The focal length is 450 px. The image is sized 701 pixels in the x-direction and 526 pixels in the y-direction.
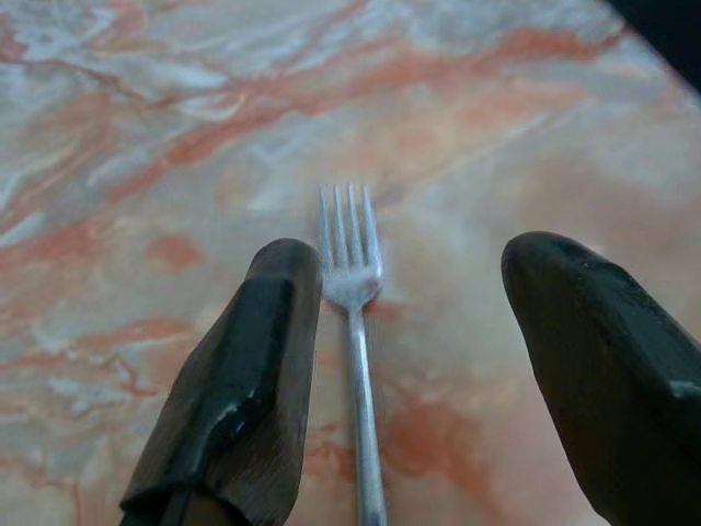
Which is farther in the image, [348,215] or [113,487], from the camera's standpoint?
[348,215]

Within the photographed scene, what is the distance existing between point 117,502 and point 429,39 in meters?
0.286

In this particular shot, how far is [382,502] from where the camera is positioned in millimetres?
115

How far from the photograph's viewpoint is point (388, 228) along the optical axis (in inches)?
6.94

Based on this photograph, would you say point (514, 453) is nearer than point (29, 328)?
Yes

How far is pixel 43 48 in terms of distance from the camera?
0.340 meters

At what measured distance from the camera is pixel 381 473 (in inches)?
4.70

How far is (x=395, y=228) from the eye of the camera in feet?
0.577

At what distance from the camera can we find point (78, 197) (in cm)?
21.6

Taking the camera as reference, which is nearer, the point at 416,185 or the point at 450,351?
the point at 450,351

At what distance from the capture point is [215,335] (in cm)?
6.4

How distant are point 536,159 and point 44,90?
1.040ft

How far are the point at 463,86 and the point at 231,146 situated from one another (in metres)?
0.130

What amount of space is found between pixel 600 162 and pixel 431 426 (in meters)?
0.139

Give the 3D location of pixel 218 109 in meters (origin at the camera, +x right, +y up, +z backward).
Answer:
(-0.078, 0.091, -0.254)

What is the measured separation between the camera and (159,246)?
187 mm

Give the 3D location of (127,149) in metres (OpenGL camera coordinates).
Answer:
(-0.123, 0.063, -0.237)
